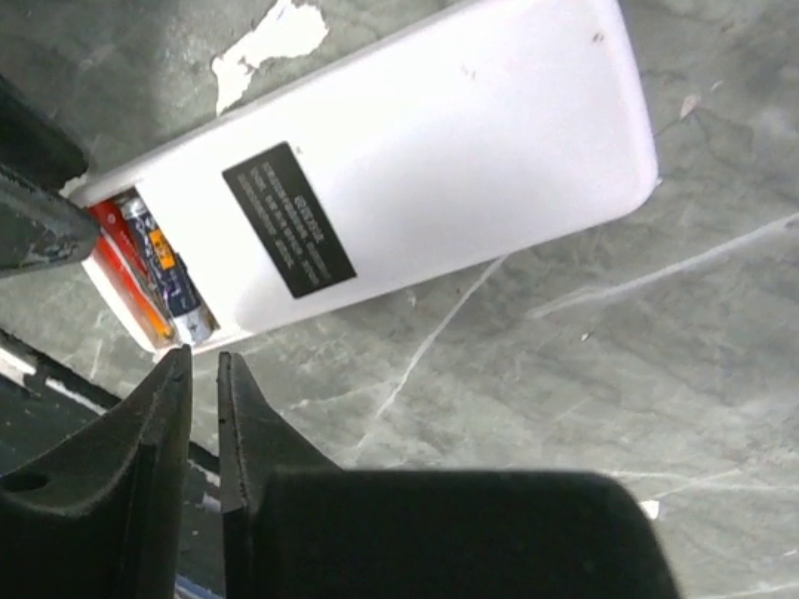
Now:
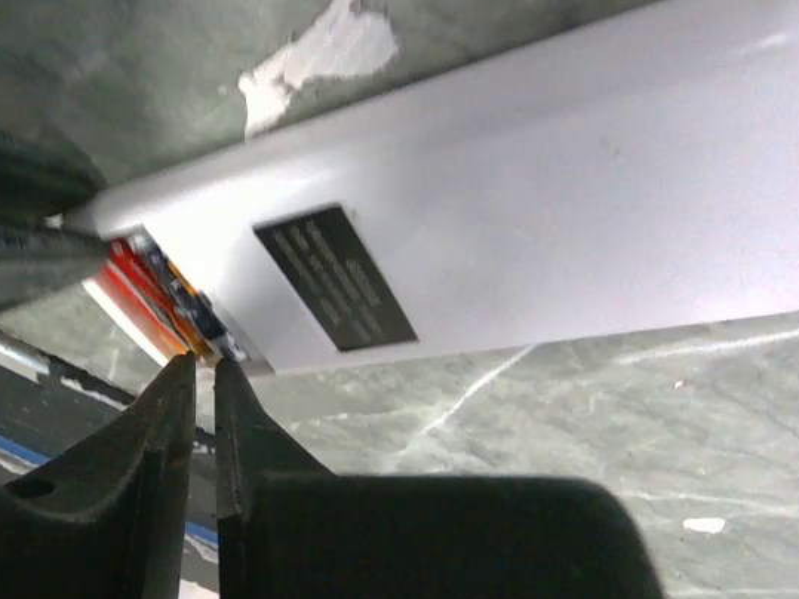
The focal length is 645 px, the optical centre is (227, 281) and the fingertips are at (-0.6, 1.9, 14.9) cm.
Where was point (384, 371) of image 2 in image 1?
[337, 345]
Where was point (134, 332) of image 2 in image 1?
[122, 312]
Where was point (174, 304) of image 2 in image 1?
[154, 277]
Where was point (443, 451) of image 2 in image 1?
[397, 439]
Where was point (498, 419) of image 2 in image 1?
[441, 394]
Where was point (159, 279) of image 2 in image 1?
[142, 250]
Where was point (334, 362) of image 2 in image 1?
[291, 311]
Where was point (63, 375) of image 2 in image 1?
[48, 376]
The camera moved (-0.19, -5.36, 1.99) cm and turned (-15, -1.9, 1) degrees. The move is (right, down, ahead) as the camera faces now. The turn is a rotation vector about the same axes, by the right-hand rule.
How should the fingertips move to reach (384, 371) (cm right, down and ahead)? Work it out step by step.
Same point in image 1: (337, 345)
Lens distortion: small
Corrected for the turn = (337, 345) rotated by (15, 1.9, -1) degrees = (360, 173)
Disparity in y = 173 - 371 = -198 px
Pixels from centre = 173 - 281 = -108 px
Depth = (focal length * move down - pixels from centre * move ahead) / disparity = (645 * (-5.36) - (-108) * 1.99) / (-198) = (-3457.2 - (-214.92)) / (-198) = -3242.28 / (-198) = 16.4 cm
Right of the camera = (x - centre x) * depth / focal length = (384 - 227) * 16.4 / 645 = 4.0 cm
Down from the camera = (y - centre y) * depth / focal length = (371 - 281) * 16.4 / 645 = 2.3 cm
From the fingertips = (right, down, depth) - fingertips = (4.0, 2.3, 16.4) - (-0.6, 1.9, 14.9) = (4.6, 0.4, 1.5) cm
Between the fingers? maybe
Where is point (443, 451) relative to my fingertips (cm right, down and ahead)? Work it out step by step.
Same point in image 1: (397, 439)
Lens distortion: small
Corrected for the turn = (397, 439) rotated by (15, 1.9, -1) degrees = (416, 265)
Disparity in y = 265 - 451 = -186 px
Pixels from centre = 265 - 281 = -16 px
Depth = (focal length * move down - pixels from centre * move ahead) / disparity = (645 * (-5.36) - (-16) * 1.99) / (-186) = (-3457.2 - (-31.84)) / (-186) = -3425.36 / (-186) = 18.4 cm
Right of the camera = (x - centre x) * depth / focal length = (443 - 227) * 18.4 / 645 = 6.2 cm
Down from the camera = (y - centre y) * depth / focal length = (451 - 281) * 18.4 / 645 = 4.8 cm
From the fingertips = (right, down, depth) - fingertips = (6.2, 4.8, 18.4) - (-0.6, 1.9, 14.9) = (6.8, 2.9, 3.5) cm
Between the fingers? no
